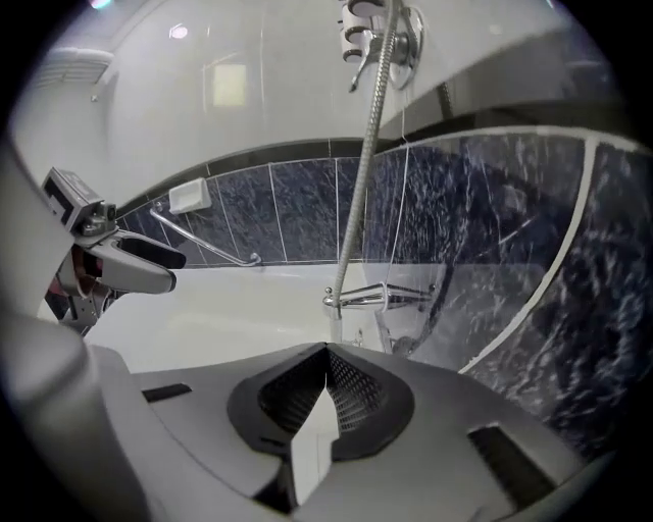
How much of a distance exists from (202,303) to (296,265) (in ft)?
1.537

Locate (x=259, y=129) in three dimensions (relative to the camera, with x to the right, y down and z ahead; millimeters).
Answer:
(-229, -450, 393)

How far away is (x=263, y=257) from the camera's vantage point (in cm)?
67.4

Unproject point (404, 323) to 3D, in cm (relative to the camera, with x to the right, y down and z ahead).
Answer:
(13.1, 10.2, 23.9)

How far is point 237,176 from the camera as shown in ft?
1.569

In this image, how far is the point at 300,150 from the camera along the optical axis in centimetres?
43.6

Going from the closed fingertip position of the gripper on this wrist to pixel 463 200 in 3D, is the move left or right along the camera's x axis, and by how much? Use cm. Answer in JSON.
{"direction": "right", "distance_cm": 12.7}

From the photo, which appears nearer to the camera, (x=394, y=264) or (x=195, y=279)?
(x=394, y=264)

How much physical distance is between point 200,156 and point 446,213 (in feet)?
2.534

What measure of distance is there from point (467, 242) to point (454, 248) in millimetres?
19

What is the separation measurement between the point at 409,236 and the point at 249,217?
1.912ft

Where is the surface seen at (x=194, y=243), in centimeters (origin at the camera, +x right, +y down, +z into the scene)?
(-67.7, -10.7, 63.3)

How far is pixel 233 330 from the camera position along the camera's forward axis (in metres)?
0.488

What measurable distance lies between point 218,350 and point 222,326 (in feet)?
0.309

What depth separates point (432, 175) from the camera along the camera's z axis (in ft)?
0.478

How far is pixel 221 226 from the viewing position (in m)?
0.589

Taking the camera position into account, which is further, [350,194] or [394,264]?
[350,194]

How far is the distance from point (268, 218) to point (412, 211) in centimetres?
52.4

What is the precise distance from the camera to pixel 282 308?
55.2cm

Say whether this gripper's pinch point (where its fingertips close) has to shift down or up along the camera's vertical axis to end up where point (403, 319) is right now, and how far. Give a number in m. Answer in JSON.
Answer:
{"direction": "down", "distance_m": 0.043}

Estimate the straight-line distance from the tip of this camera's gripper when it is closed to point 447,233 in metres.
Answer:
0.156

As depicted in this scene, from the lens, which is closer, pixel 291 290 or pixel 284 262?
pixel 291 290

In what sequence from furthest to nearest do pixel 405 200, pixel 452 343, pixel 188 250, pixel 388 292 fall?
pixel 188 250
pixel 388 292
pixel 405 200
pixel 452 343

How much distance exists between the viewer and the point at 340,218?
22.50 inches

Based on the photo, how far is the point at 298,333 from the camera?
478 millimetres

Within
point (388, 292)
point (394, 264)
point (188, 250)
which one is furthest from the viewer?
point (188, 250)

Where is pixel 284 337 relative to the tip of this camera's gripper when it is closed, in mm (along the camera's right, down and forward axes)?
(-138, 191, 364)
